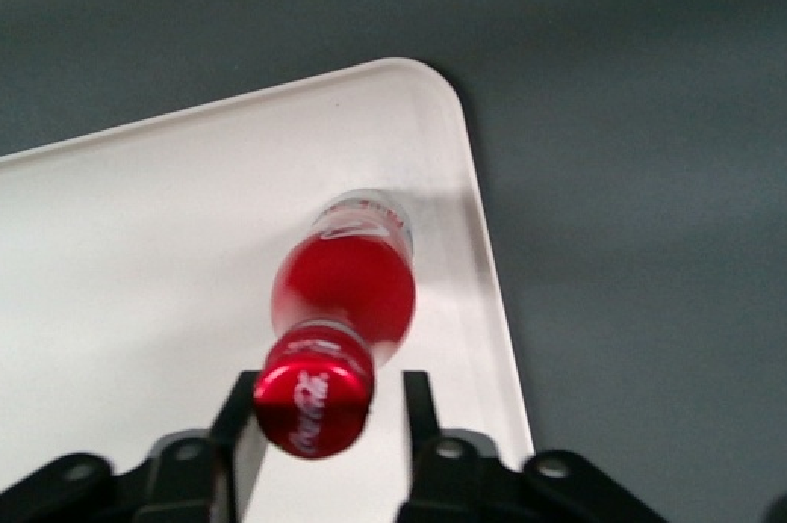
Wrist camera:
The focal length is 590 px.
> Please work out how wide the cap located at <314, 387> is.
[a] 107 mm
[b] 210 mm
[c] 54 mm
[d] 27 mm
[d] 27 mm
> Is it the tray or the bottle that's closer to the camera?
[a] the tray
[b] the bottle
[b] the bottle
